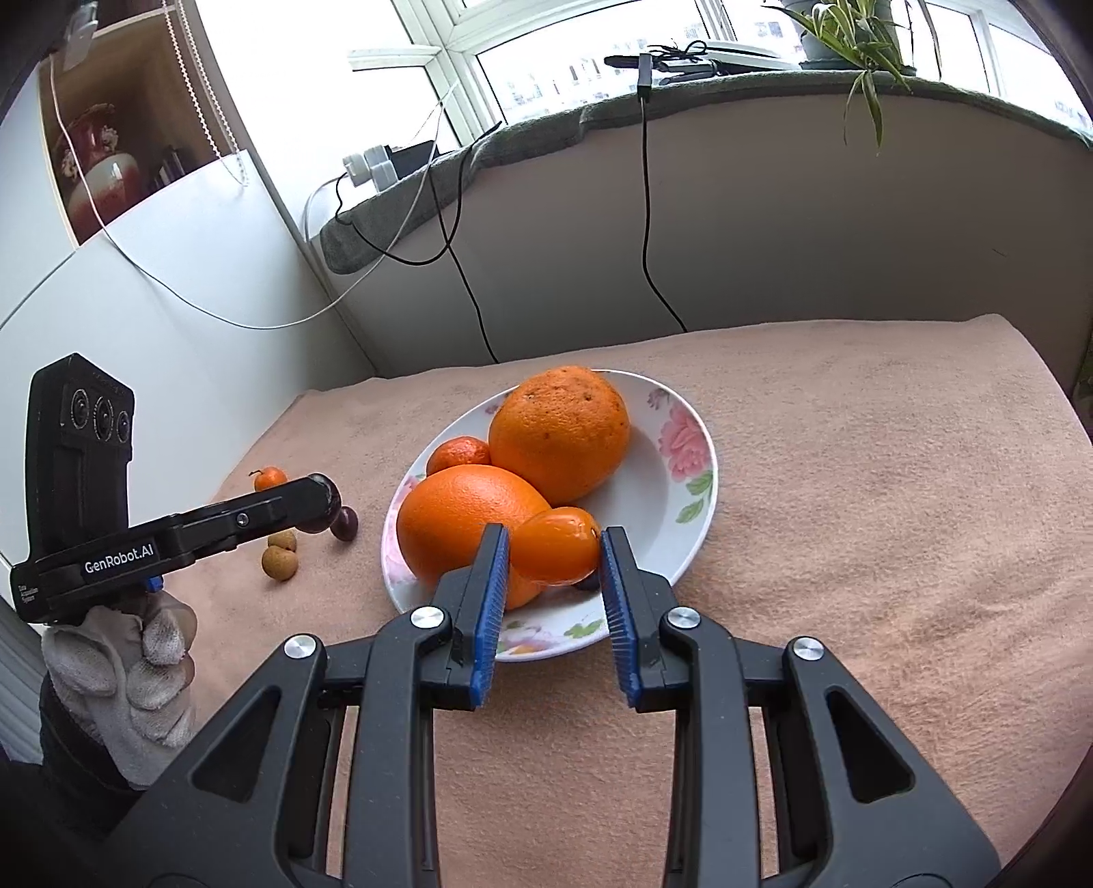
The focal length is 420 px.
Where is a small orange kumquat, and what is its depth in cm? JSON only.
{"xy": [555, 546], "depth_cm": 11.2}
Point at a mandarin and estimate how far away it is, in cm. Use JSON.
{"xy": [460, 454], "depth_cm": 21.7}
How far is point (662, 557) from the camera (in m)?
0.158
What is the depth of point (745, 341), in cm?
27.3
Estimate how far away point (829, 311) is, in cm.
36.1
